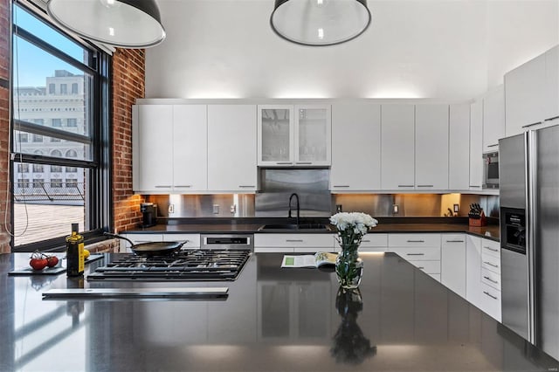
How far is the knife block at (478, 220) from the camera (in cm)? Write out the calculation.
Opposite edges: (468, 219), (486, 219)
Real size ≈ 20.2 cm
Size in the image = 486 − 468 = 18 px
Focal length ≈ 330 px
Distance from the camera = focal length × real size / size in the image = 330 × 20.2 / 18 = 370.3 cm
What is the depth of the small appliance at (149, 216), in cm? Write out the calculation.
Opposite edges: (148, 202), (148, 227)
Real size ≈ 28.1 cm
Size in the image = 227 − 202 = 25 px
Distance from the camera = focal length × real size / size in the image = 330 × 28.1 / 25 = 370.9 cm
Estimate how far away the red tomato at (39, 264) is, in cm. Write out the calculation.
Opposite edges: (29, 264), (47, 264)
Real size ≈ 8.8 cm
Size in the image = 47 − 29 = 18 px
Distance from the camera = focal length × real size / size in the image = 330 × 8.8 / 18 = 161.3 cm
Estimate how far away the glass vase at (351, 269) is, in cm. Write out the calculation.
Opposite edges: (349, 245), (349, 288)
Real size ≈ 17.2 cm
Size in the image = 288 − 245 = 43 px
Distance from the camera = focal length × real size / size in the image = 330 × 17.2 / 43 = 132.0 cm
